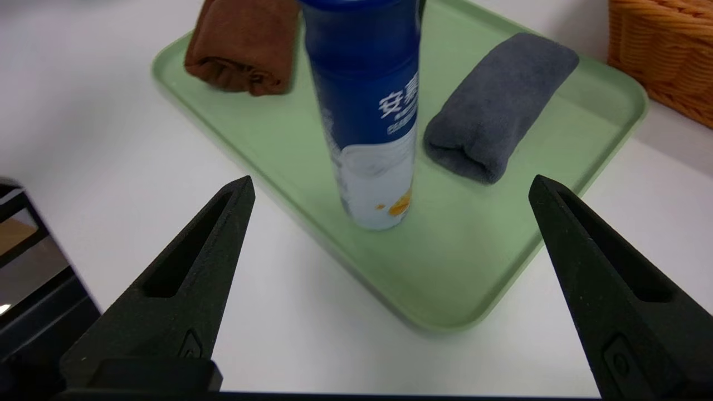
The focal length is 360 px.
<question>How far back from the lens is point [576, 43] (mm)? Just the number.</question>
<answer>338</answer>
<question>Tell me the distance from the camera to point [34, 116]. I need it in mm. Just the number.</question>
<answer>350</answer>
<question>For the log: distance between point [136, 302] and point [34, 116] (mm)? Just the number.</question>
<answer>405</answer>
